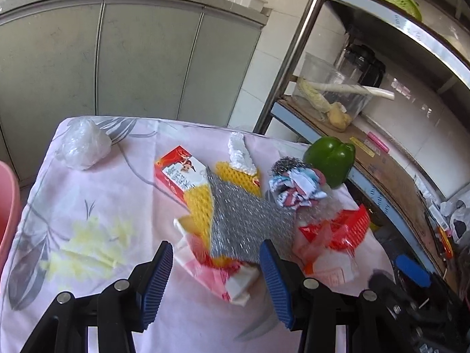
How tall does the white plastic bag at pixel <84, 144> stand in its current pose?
5.2 cm
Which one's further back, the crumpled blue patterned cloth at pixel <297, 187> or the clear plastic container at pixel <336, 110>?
the clear plastic container
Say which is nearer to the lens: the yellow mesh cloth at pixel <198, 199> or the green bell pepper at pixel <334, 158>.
the yellow mesh cloth
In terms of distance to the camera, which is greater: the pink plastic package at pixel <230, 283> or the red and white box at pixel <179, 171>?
the red and white box
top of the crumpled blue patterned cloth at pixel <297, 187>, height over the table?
6.8 cm
